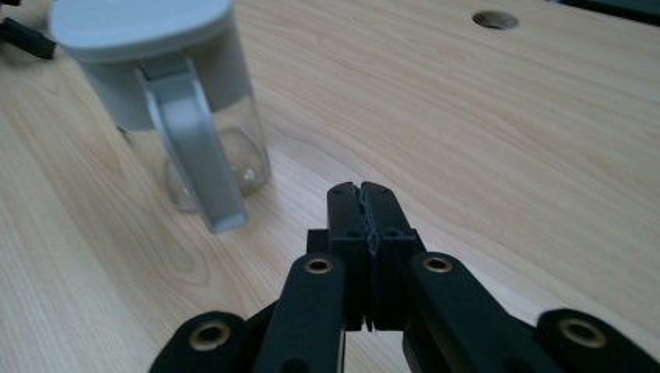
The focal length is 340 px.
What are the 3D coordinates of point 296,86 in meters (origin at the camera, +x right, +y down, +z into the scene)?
(-0.030, -0.091, 0.308)

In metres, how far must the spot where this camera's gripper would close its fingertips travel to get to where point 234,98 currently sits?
0.095

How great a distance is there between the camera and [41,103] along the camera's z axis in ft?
1.001

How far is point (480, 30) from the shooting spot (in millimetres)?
366

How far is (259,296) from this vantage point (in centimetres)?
18.0

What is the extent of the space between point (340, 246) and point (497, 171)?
19.2 centimetres

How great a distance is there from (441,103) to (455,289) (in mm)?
250

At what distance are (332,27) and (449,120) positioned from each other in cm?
19.3

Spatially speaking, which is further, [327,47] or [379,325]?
[327,47]

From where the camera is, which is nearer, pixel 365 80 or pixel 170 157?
pixel 170 157

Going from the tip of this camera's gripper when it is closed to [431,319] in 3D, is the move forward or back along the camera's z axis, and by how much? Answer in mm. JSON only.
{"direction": "back", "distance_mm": 52}

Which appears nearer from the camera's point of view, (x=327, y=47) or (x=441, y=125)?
(x=441, y=125)

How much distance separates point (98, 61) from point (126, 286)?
122 millimetres

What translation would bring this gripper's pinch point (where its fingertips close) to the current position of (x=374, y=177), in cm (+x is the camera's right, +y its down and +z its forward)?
(2.2, -1.2, 12.0)

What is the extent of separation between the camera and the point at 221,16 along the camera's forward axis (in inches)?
5.28

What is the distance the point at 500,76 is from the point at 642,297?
0.678 feet

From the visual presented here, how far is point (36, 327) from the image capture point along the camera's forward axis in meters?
0.174

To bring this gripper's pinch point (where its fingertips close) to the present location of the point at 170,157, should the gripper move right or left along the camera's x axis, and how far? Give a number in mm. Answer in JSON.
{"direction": "left", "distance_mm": 78}

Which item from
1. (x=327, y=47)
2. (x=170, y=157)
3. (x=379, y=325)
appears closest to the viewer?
(x=379, y=325)

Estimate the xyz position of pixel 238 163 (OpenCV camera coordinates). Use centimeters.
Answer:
(-5.5, -1.4, 20.6)

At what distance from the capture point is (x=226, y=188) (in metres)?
0.168

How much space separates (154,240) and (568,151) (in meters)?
0.288

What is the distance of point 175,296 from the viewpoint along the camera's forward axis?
0.182 meters

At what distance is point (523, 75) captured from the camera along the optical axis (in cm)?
30.8

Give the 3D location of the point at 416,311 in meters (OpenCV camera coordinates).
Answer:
(0.018, 0.027, 0.072)

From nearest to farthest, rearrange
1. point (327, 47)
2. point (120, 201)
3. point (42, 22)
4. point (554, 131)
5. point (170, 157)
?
1. point (170, 157)
2. point (120, 201)
3. point (554, 131)
4. point (327, 47)
5. point (42, 22)

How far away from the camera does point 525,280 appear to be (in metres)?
0.181
